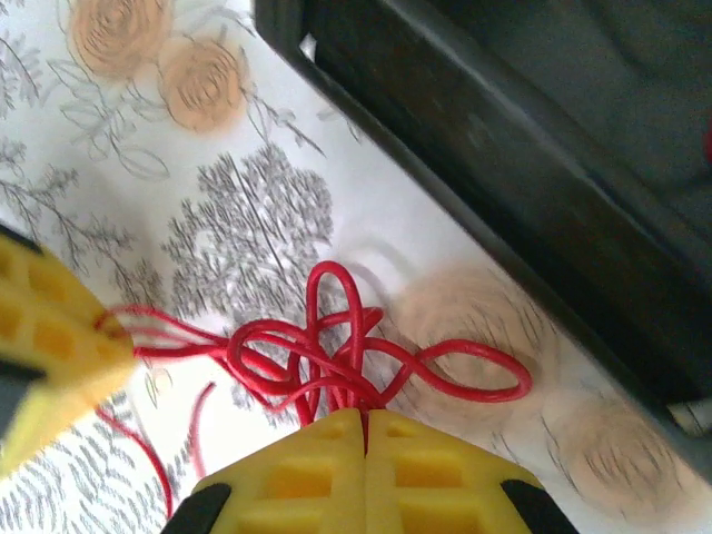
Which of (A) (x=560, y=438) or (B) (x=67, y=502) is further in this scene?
(B) (x=67, y=502)

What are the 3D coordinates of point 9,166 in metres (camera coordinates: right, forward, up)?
(-0.124, 0.152, 0.035)

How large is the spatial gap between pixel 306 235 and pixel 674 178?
3.39 inches

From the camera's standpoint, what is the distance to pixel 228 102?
0.412 feet

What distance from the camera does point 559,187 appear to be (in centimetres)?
6.0

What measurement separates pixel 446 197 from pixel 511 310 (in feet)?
0.14

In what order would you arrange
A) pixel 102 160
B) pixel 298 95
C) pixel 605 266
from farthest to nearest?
pixel 102 160 → pixel 298 95 → pixel 605 266

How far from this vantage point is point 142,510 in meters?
0.13

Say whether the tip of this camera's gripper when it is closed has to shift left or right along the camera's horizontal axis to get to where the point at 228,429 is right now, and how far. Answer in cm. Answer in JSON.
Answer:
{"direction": "left", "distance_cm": 3.9}

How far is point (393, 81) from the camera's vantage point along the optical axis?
0.07 metres

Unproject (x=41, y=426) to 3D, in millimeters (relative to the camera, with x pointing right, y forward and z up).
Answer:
(-69, 93, -35)

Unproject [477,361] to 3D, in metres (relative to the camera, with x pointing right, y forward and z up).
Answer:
(0.029, 0.105, -0.023)

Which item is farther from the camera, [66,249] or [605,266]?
[66,249]

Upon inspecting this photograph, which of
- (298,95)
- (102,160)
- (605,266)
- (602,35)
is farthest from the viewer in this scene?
(102,160)

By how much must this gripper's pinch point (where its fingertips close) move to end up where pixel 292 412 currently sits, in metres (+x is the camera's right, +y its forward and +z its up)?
(-0.020, 0.026, -0.004)

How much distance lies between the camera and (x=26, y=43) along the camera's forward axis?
0.15 metres

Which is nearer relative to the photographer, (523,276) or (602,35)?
(523,276)

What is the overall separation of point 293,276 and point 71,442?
3.87 inches

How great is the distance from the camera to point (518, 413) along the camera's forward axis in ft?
0.34

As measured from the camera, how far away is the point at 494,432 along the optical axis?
0.10 meters

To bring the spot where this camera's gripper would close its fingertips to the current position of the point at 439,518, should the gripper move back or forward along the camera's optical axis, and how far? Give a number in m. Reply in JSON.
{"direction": "back", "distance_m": 0.034}

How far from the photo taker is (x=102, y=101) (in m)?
0.14

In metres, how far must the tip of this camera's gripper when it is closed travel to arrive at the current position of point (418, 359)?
0.02

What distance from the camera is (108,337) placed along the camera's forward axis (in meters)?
0.12

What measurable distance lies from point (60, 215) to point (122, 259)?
0.101ft

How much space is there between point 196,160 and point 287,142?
0.03 m

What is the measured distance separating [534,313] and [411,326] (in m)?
0.03
